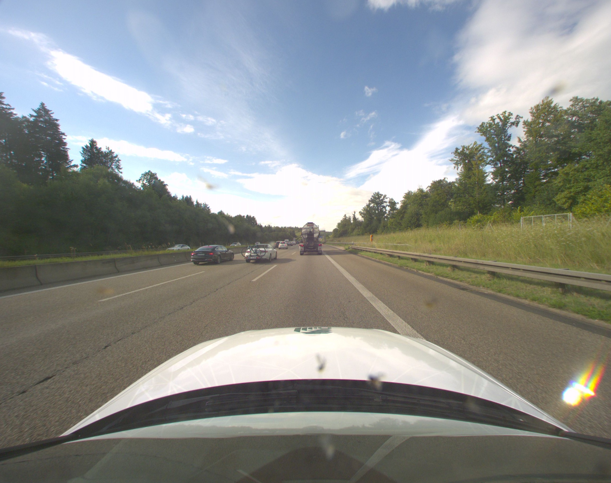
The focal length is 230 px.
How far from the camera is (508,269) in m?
6.43

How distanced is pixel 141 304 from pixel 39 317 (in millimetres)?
1745

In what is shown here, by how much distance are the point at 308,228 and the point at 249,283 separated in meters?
17.2

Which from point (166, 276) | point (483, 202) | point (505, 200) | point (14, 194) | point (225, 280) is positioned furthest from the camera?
point (483, 202)

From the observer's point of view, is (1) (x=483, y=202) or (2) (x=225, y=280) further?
(1) (x=483, y=202)

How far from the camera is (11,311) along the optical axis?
5423 mm

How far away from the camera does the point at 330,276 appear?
9.67 meters

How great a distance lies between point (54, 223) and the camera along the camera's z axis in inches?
1191

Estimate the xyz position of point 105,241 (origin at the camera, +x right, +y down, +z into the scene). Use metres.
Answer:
(-34.36, 0.18, 38.38)

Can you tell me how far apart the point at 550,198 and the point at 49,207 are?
7234 cm

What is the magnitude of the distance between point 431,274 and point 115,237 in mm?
48221

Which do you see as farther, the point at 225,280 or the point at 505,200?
the point at 505,200

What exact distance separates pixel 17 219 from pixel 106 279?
109ft

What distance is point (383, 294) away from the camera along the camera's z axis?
6265 mm

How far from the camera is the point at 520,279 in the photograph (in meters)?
6.80

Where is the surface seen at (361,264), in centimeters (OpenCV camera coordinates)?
(326, 148, 1436)

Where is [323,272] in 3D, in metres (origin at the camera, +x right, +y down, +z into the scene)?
(0.65, 1.54, 11.09)

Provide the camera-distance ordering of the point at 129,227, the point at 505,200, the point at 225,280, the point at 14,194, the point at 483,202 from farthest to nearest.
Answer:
the point at 483,202
the point at 505,200
the point at 129,227
the point at 14,194
the point at 225,280

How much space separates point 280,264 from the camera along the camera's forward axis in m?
15.4

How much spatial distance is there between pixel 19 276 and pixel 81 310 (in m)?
6.21

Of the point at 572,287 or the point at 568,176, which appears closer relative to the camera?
the point at 572,287

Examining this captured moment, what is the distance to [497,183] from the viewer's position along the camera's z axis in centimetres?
5183

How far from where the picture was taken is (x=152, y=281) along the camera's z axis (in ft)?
30.7
